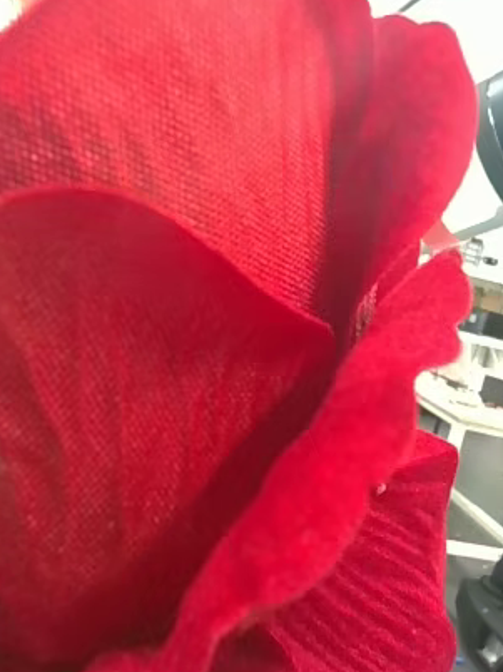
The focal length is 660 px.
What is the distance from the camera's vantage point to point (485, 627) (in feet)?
7.454

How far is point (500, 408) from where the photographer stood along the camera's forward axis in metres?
2.934

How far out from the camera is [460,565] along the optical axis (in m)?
2.772

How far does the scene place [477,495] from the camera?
3545 mm

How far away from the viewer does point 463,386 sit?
3.314 m

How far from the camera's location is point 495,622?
2.199 m

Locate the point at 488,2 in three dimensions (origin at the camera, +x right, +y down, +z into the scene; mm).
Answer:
(1244, -1760, 3573)

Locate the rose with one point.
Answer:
(137,400)

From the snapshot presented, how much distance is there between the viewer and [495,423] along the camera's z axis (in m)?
2.644

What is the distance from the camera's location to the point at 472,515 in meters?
3.217
